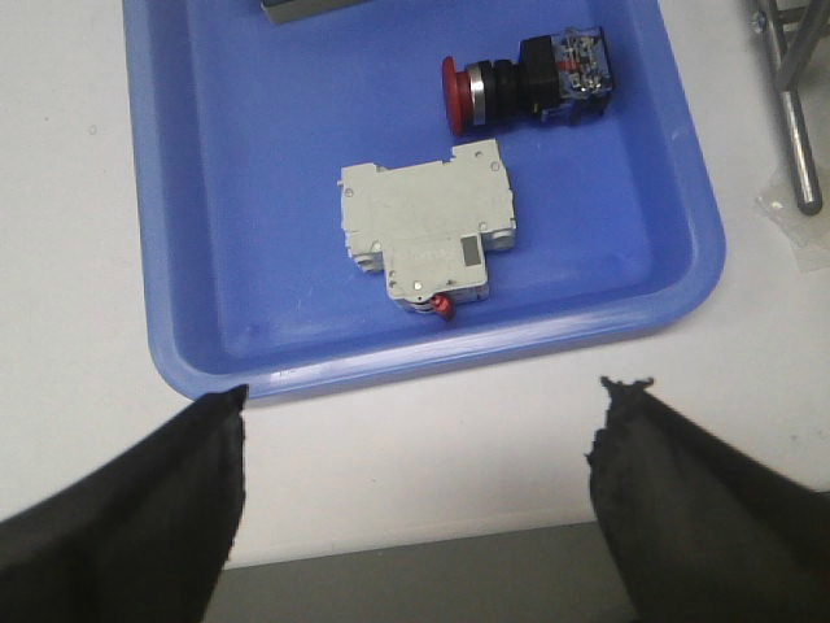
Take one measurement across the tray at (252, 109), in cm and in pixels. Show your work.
Real size ≈ 26.6 cm
Edge pixels: (139, 202), (702, 159)
Size in the image = √((702 - 139)² + (202 - 159)²) = 565 px
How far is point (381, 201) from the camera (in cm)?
28.7
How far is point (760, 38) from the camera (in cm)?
32.7
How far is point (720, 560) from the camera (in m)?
0.079
